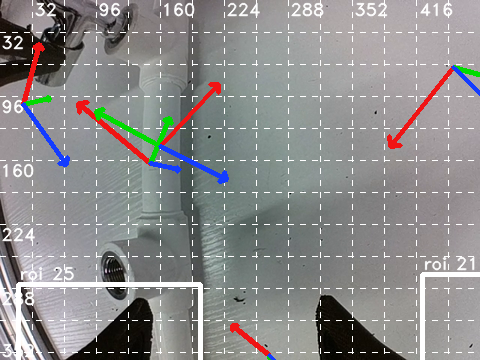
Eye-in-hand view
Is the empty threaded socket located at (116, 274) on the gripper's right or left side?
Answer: The empty threaded socket located at (116, 274)? left.
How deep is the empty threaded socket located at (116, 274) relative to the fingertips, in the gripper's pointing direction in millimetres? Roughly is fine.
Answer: Looks like 27 millimetres.
